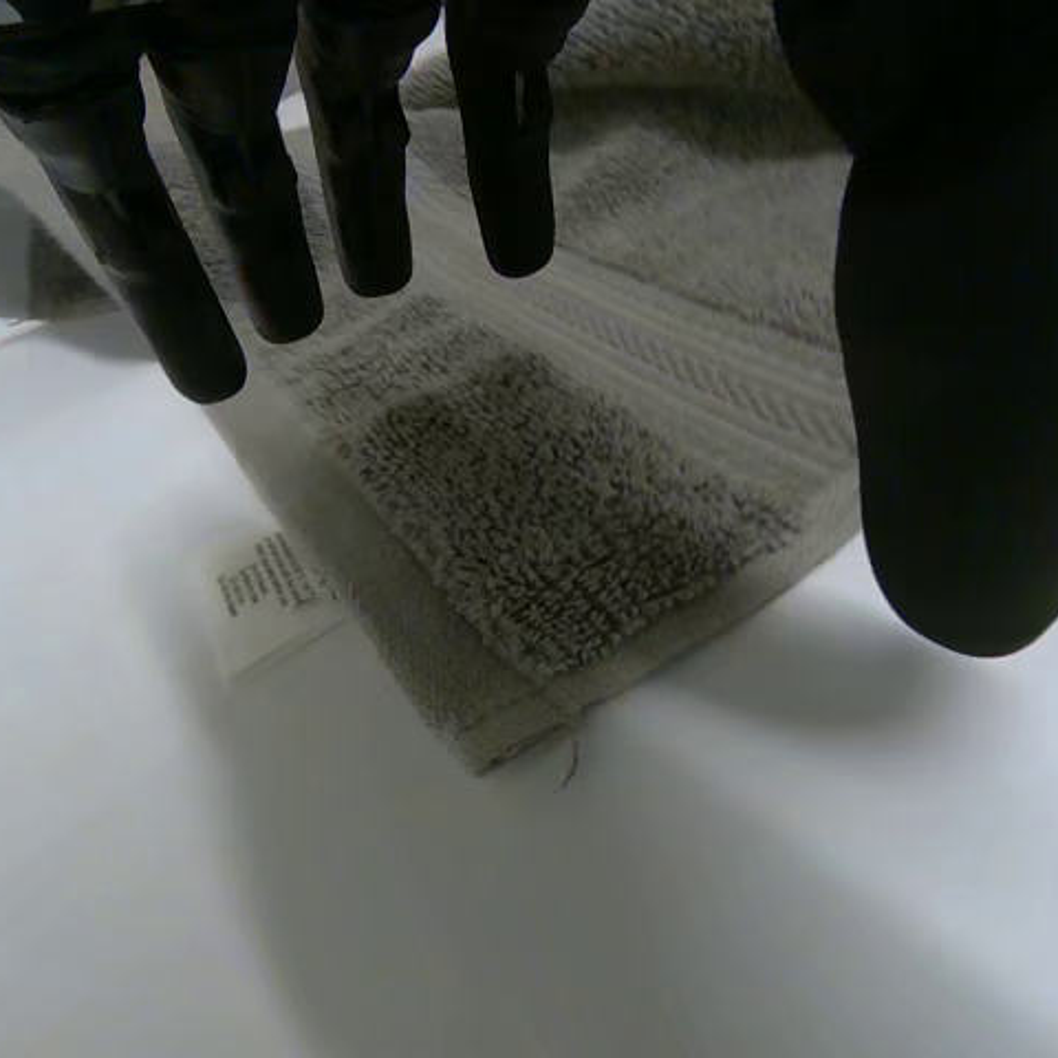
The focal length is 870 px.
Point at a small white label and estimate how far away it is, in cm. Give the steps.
Pixel: (270, 600)
Opposite edges: (209, 623), (318, 569)
Span in the image = sqrt((318 - 209)^2 + (623 - 569)^2) = 122 px
Actual span ≈ 2.6 cm
Distance = focal length * actual span / span in the image = 870 * 2.6 / 122 = 18.5 cm
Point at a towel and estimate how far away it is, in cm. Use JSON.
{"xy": [554, 474], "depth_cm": 18.6}
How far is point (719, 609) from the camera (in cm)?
15.5
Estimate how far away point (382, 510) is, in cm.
18.9
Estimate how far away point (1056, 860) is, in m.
0.120
